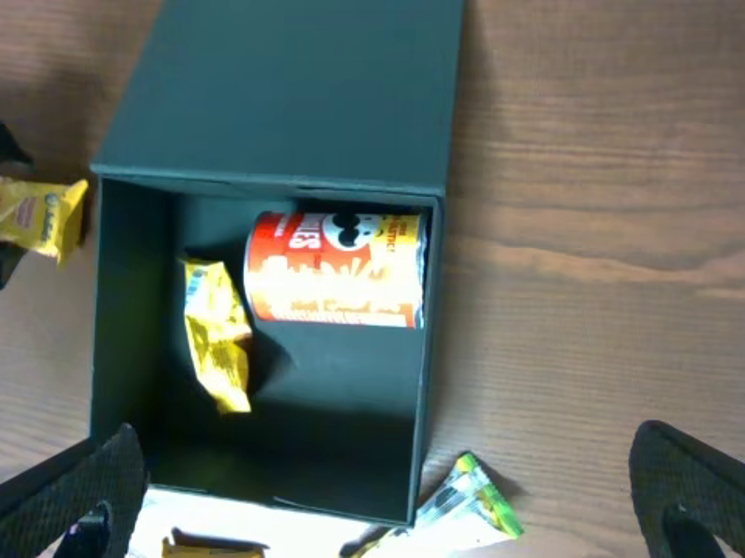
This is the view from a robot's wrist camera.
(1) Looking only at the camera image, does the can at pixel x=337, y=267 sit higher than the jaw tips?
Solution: Yes.
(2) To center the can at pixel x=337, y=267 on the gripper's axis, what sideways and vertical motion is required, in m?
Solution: Move 0.024 meters left and 0.040 meters down.
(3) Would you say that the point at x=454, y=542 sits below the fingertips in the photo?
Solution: Yes.
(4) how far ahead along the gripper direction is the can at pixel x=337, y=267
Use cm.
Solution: About 18.3 centimeters.
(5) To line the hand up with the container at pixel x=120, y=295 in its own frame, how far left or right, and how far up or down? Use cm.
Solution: You'd move 15.9 centimeters left and 6.6 centimeters down.
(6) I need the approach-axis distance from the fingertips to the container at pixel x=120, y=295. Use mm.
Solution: I'd say 200 millimeters.
